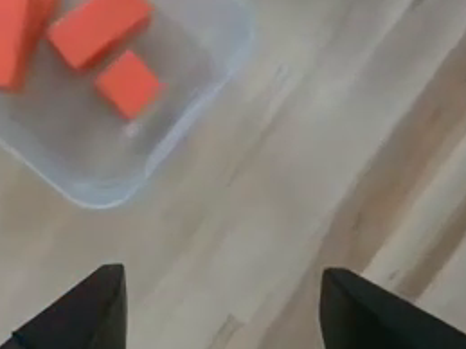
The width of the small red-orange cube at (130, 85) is 0.033 meters.
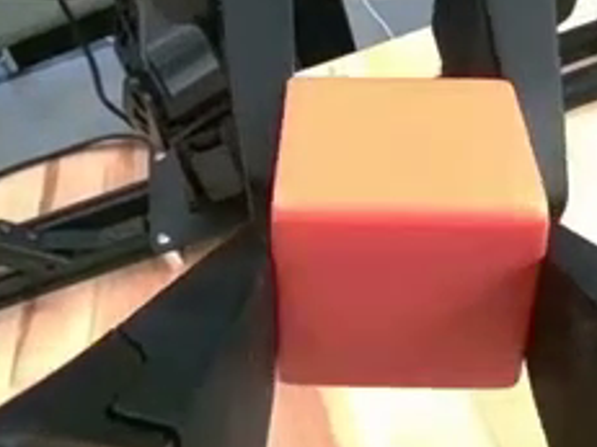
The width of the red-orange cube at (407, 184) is 0.030 meters.
